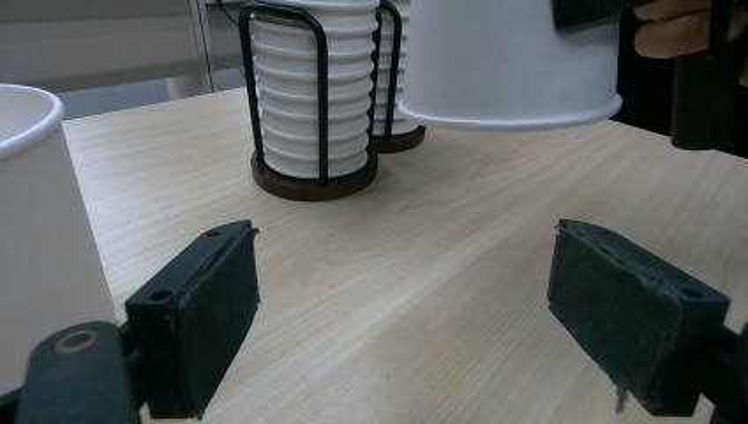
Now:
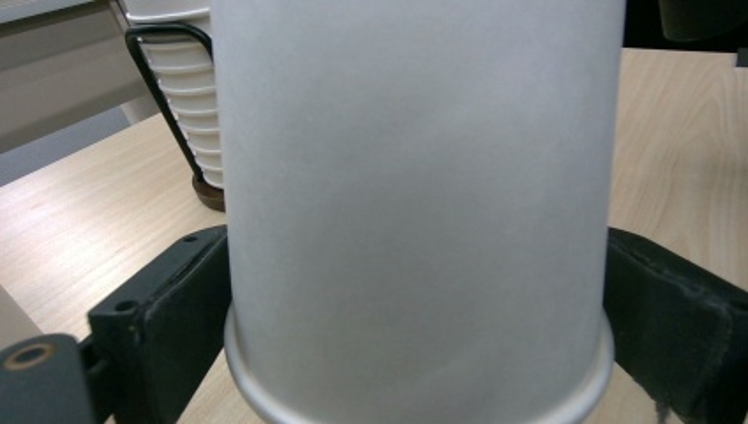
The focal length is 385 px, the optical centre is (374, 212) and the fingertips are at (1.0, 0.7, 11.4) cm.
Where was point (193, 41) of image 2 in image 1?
[306, 29]
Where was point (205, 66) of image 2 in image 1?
[308, 54]
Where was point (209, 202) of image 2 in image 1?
[264, 181]
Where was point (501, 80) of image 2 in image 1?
out of view
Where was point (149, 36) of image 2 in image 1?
[264, 14]
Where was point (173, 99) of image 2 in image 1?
[262, 77]
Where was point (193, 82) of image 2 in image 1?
[289, 65]
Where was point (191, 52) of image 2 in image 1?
[299, 38]
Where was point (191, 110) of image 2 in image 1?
[277, 91]
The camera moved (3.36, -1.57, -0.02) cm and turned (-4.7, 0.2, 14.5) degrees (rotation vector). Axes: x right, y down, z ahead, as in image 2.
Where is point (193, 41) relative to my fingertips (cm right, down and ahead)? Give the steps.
Same point in image 1: (306, 29)
Lens distortion: small
Without the rotation = (306, 29) rotated by (4.7, -0.2, -14.5) degrees = (252, 13)
Shift in x = 252 - 193 = 59 px
Pixels from centre = 252 - 374 = -122 px
Depth = (focal length * move right - pixels from centre * move ahead) / shift = (385 * 3.36 - (-122) * (-0.02)) / 59 = (1293.6 - 2.44) / 59 = 1291.16 / 59 = 21.9 cm
Right of the camera = (x - centre x) * depth / focal length = (193 - 374) * 21.9 / 385 = -10.3 cm
Down from the camera = (y - centre y) * depth / focal length = (41 - 212) * 21.9 / 385 = -9.7 cm
Offset = (right, down, depth) - fingertips = (-10.3, -9.7, 21.9) - (1.0, 0.7, 11.4) = (-11.3, -10.4, 10.5) cm
If I closed now, would that point be between the fingertips? no
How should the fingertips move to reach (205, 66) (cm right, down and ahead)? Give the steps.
Same point in image 1: (308, 54)
Lens distortion: small
Without the rotation = (308, 54) rotated by (4.7, -0.2, -14.5) degrees = (261, 39)
Shift in x = 261 - 205 = 56 px
Pixels from centre = 261 - 374 = -113 px
Depth = (focal length * move right - pixels from centre * move ahead) / shift = (385 * 3.36 - (-113) * (-0.02)) / 56 = (1293.6 - 2.26) / 56 = 1291.34 / 56 = 23.1 cm
Right of the camera = (x - centre x) * depth / focal length = (205 - 374) * 23.1 / 385 = -10.1 cm
Down from the camera = (y - centre y) * depth / focal length = (66 - 212) * 23.1 / 385 = -8.8 cm
Offset = (right, down, depth) - fingertips = (-10.1, -8.8, 23.1) - (1.0, 0.7, 11.4) = (-11.1, -9.5, 11.7) cm
If I closed now, would that point be between the fingertips? no
